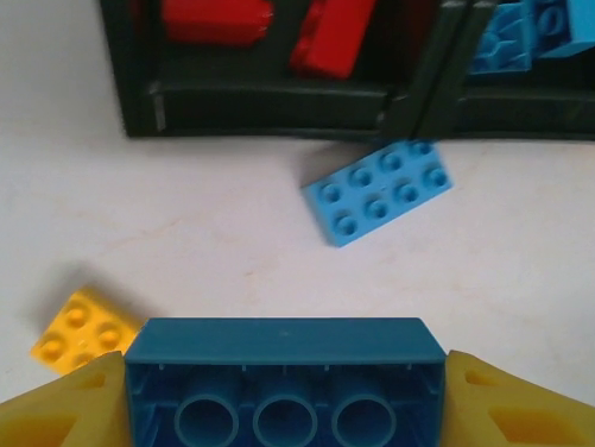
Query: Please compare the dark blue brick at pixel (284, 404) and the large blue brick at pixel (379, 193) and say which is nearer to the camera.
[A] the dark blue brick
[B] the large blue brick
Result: A
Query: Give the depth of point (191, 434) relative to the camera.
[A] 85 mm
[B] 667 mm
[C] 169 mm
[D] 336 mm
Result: A
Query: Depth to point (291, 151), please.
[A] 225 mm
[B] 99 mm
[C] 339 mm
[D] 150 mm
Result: A
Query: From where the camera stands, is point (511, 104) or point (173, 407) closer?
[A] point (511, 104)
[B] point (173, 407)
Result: B
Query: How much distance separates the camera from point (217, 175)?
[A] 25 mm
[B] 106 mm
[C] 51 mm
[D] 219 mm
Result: D
